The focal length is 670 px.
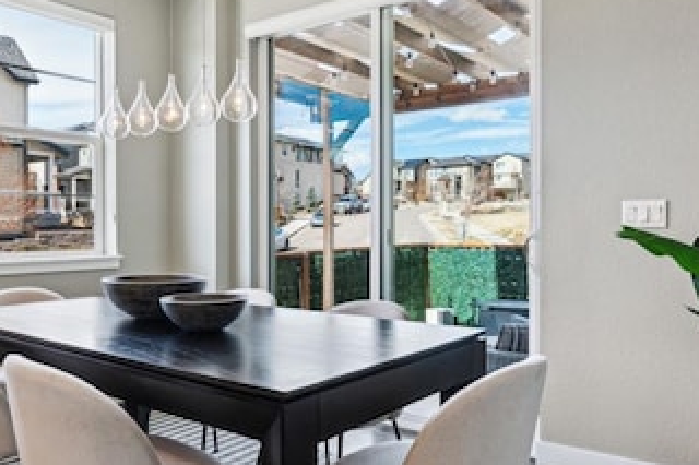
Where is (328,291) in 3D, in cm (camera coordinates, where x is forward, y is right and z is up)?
(413, -15, -36)

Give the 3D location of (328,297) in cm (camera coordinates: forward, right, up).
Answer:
(413, -15, -40)

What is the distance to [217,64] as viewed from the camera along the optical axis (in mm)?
4255

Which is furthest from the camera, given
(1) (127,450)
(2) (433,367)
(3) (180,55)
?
(3) (180,55)

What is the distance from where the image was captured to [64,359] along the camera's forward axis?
6.06ft

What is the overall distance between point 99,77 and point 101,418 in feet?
10.4

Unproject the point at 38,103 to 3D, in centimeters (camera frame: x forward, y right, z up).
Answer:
(370, -181, 75)

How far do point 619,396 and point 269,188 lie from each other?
91.5 inches

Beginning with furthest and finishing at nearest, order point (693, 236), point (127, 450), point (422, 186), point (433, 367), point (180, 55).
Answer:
point (180, 55), point (422, 186), point (693, 236), point (433, 367), point (127, 450)

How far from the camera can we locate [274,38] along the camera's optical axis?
429 centimetres

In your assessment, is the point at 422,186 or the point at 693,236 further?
the point at 422,186

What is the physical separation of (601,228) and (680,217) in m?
0.30

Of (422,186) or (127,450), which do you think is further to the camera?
(422,186)

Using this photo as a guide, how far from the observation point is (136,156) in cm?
421

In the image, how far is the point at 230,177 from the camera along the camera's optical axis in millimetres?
4338

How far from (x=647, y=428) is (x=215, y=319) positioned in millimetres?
1993

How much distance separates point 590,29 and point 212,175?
2.32 meters

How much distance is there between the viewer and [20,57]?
11.9 ft

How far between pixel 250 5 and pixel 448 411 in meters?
3.44

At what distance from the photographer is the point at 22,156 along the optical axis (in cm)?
362

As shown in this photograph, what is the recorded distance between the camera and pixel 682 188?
292 centimetres

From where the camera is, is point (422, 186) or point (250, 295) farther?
point (422, 186)

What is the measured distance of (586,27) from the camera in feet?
10.2
